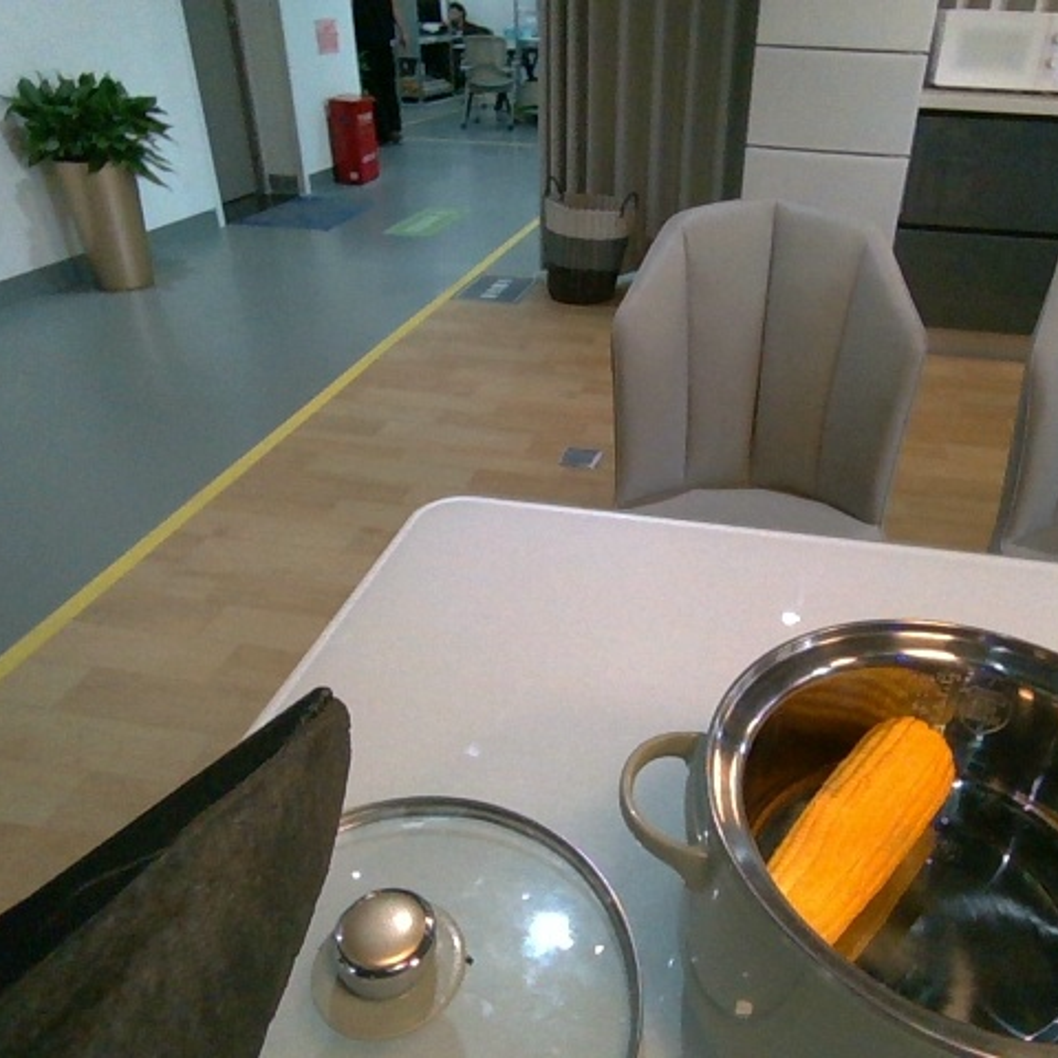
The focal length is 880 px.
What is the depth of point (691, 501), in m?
1.477
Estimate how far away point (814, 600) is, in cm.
74.7
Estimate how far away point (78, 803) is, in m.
1.493
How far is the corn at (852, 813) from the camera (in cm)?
39.2
